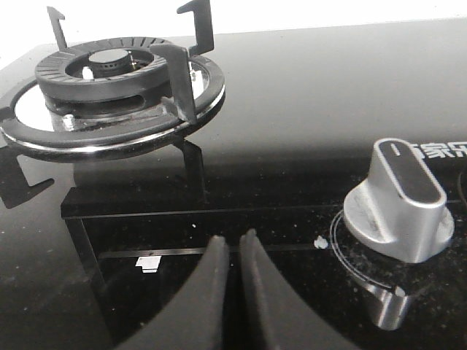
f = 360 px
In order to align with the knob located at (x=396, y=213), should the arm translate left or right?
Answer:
right
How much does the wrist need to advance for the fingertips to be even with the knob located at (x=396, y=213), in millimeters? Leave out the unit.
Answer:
17
